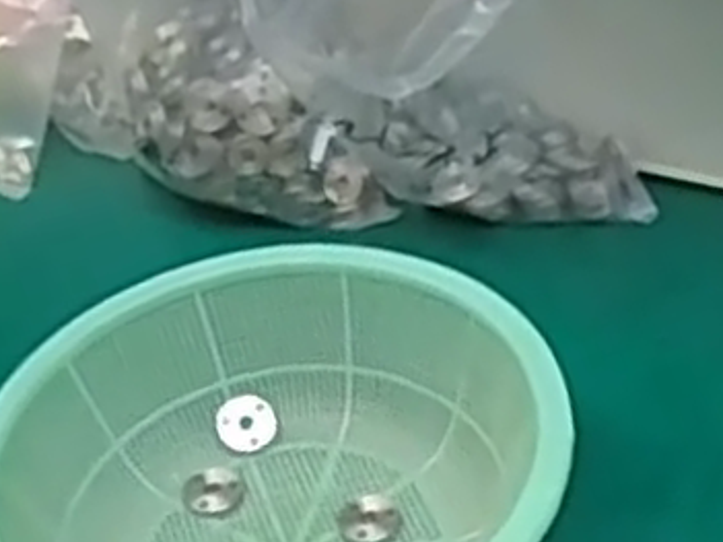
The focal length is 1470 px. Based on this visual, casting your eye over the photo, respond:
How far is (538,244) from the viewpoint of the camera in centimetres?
62.0

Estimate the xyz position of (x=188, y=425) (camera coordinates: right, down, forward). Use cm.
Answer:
(-6.4, 5.7, 53.9)

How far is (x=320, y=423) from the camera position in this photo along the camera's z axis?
539 mm

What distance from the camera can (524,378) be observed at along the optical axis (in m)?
0.470

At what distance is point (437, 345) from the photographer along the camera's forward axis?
20.08 inches

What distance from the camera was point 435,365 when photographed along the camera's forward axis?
51.6 cm

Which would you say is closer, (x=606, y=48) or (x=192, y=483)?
(x=192, y=483)

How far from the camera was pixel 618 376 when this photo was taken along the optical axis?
0.538 m

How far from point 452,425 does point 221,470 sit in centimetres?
8.6

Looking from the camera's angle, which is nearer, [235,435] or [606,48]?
[235,435]

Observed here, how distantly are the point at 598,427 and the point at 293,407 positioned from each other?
112mm

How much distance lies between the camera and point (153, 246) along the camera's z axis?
666 millimetres

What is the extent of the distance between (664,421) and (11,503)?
0.746ft

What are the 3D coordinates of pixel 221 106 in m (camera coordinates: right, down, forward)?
(-0.058, -0.067, 0.611)

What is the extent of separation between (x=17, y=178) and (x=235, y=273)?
20.9cm

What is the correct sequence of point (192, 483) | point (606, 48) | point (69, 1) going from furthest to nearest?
point (69, 1)
point (606, 48)
point (192, 483)

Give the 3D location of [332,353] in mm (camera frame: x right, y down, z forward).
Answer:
(-11, 30, 539)

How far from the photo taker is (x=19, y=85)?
0.701 metres

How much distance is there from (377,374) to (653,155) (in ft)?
0.549

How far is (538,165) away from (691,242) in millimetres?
70

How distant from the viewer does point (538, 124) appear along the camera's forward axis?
0.632 m

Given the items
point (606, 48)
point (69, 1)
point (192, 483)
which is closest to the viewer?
point (192, 483)
